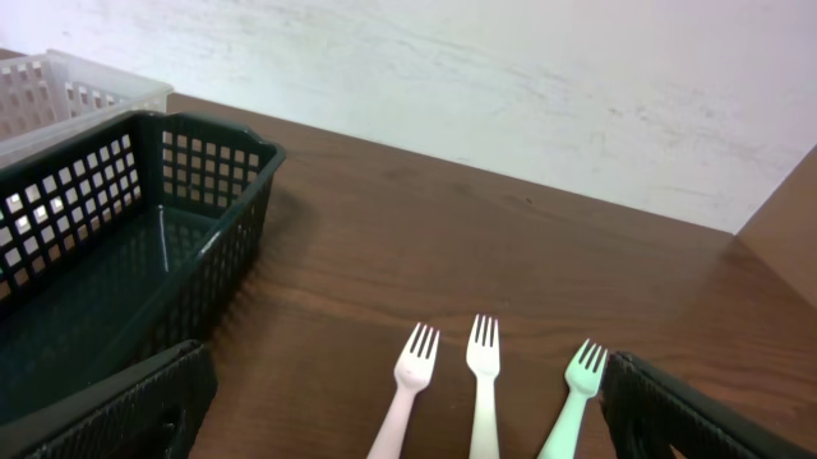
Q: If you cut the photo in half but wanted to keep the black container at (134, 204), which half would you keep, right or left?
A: left
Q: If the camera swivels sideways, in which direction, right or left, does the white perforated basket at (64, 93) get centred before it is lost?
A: left
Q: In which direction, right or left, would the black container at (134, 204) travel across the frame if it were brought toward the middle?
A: right
